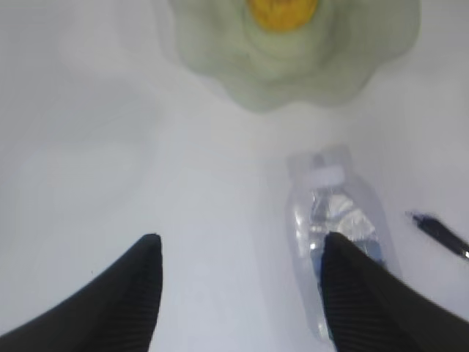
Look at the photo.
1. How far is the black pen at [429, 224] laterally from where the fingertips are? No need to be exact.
right by 17 centimetres
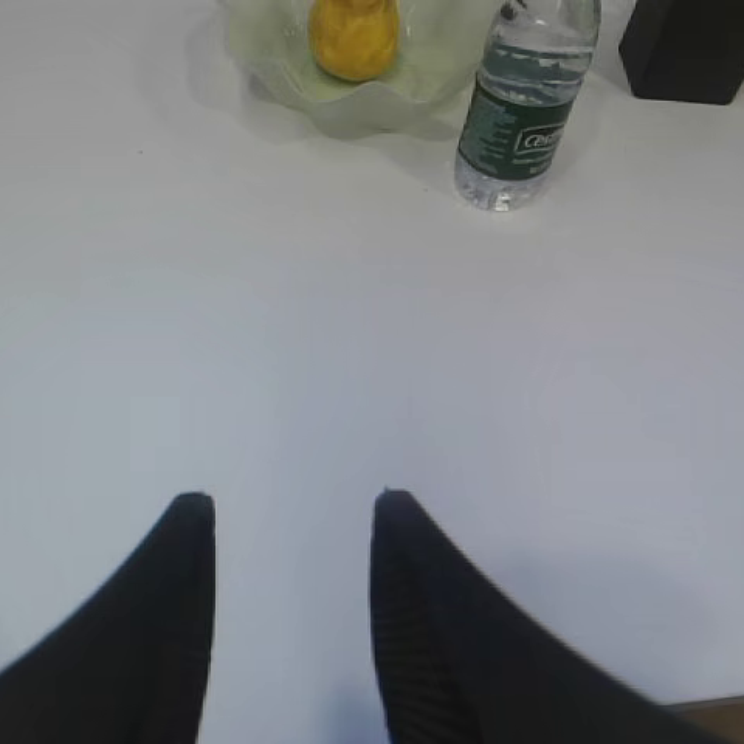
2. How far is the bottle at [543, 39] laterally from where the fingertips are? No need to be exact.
right by 14 centimetres
